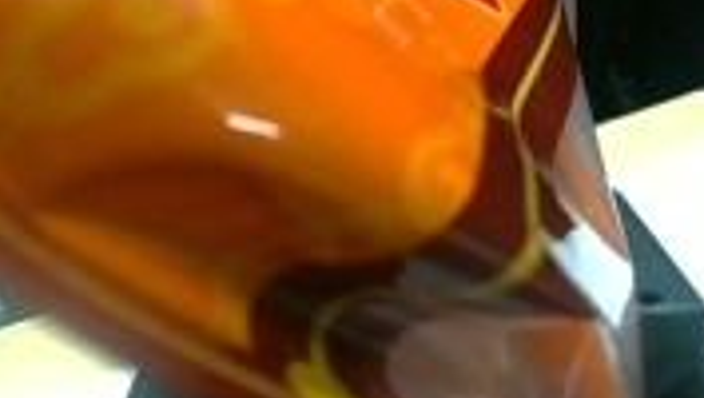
Input: Along the viewing direction, how far away is the surface at (73, 33)? No need to be exact. Don't use digits.
Output: Five centimetres
Input: Where along the depth axis is the surface at (574, 376), counting from the camera? No need to be exact. Don't use digits.
Output: Seven centimetres
Input: Tell me the distance from the viewpoint to the surface at (133, 69). No need to be exact. Don't use digits.
Output: Five centimetres
Input: How far back from the lens is the surface at (383, 157)? No need to be exact. Don't use digits.
Output: Six centimetres
Input: From where this photo was taken, how far away is the surface at (93, 388)? No need to be exact. Don't use digits.
Output: Thirty-five centimetres
Input: distance from the surface at (73, 33) to the surface at (93, 388)? No need to be exact. Don't use digits.
Output: Thirty-two centimetres
